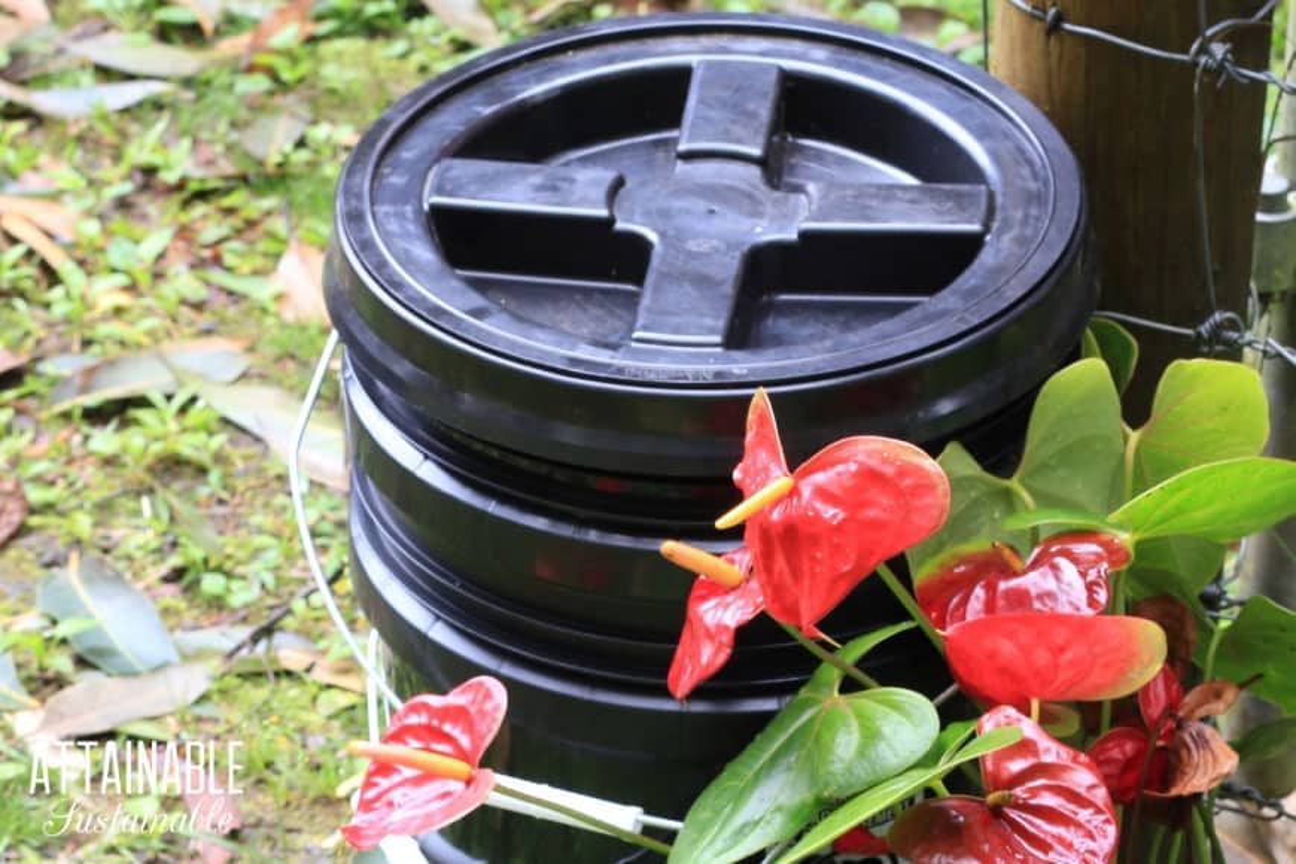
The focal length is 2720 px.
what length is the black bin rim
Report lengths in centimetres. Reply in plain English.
Estimated 29.9 centimeters.
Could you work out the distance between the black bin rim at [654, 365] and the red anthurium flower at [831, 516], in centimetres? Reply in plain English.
About 10.6 centimeters, straight-line.
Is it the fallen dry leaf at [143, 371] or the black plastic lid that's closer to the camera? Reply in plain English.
The black plastic lid is closest.
